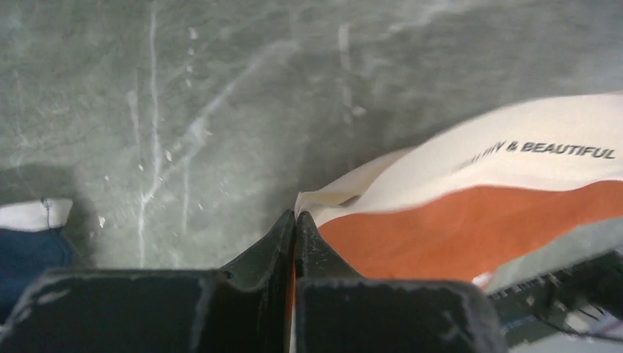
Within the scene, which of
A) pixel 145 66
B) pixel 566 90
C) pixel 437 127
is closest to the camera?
pixel 145 66

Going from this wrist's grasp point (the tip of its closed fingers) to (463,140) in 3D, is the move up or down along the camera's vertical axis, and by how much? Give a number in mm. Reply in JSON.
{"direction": "up", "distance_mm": 38}

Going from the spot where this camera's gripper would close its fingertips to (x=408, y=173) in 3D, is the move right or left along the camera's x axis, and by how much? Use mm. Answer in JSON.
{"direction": "right", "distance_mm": 59}

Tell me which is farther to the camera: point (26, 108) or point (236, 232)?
point (236, 232)

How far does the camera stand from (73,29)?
0.590 feet

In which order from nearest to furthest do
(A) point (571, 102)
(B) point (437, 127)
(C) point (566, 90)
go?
(A) point (571, 102) → (B) point (437, 127) → (C) point (566, 90)

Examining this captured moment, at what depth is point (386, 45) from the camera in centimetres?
23.7

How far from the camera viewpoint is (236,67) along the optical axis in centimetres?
21.3

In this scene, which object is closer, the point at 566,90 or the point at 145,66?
the point at 145,66

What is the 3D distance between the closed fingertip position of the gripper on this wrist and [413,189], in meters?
0.070

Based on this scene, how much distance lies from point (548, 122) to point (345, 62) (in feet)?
0.436

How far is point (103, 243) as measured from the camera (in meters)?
0.230

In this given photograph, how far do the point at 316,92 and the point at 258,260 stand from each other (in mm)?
172

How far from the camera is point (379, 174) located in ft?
0.557

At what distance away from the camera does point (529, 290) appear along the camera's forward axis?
412 mm

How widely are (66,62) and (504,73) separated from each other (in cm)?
32.8

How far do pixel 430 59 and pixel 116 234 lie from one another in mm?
274

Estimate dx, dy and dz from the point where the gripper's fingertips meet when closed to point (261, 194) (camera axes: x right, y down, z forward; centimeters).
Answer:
(-3.3, -0.5, 10.3)

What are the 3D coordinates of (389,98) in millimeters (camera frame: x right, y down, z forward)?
(63, -64, 254)

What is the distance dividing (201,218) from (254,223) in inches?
1.64

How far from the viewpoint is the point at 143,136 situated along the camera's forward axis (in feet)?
0.695

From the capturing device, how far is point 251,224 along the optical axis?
26.0 centimetres

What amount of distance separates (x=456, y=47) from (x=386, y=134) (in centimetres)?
8.8

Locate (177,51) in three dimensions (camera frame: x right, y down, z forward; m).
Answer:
(-0.084, -0.080, 0.199)

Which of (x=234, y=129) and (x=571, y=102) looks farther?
(x=234, y=129)

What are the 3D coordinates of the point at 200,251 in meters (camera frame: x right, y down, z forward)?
(-0.089, 0.059, 0.256)

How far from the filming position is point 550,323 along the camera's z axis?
445mm
